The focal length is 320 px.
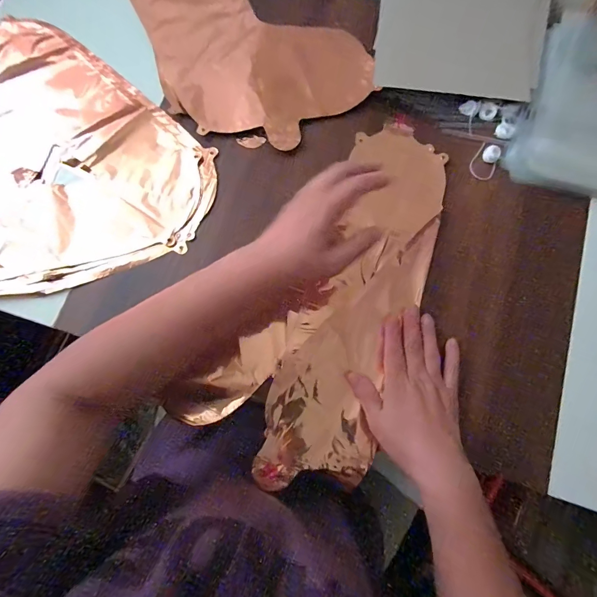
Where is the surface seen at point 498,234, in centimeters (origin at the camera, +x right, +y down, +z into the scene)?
(24.1, -7.6, 38.8)

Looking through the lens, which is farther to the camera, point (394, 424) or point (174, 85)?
point (174, 85)

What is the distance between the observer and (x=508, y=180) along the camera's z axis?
40.1 cm

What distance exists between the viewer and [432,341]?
1.144 feet

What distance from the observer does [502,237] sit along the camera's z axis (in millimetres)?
386

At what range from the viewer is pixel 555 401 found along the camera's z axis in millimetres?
340

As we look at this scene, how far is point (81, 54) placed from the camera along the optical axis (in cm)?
44.0

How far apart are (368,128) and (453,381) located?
32.2 centimetres

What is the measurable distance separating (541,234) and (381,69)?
28.4cm

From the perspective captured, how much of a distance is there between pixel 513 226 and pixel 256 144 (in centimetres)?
33.1

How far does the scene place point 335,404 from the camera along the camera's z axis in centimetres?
34.5

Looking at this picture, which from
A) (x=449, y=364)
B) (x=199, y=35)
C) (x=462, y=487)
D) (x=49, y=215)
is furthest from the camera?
(x=199, y=35)

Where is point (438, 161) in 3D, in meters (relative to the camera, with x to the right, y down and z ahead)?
(0.176, -0.172, 0.405)

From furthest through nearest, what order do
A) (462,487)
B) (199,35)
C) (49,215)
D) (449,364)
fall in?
(199,35) → (49,215) → (449,364) → (462,487)

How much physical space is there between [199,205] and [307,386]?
0.249 meters

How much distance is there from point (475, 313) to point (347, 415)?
0.608 ft

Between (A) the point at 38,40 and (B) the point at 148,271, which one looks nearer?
(B) the point at 148,271

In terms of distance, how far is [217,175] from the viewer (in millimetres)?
402

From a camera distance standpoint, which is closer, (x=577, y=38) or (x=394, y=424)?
(x=394, y=424)

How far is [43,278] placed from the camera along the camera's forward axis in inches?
14.55

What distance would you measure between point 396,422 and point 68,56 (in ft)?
2.017

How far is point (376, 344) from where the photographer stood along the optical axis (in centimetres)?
35.4

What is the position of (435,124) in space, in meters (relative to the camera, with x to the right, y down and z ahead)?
(0.176, -0.223, 0.415)
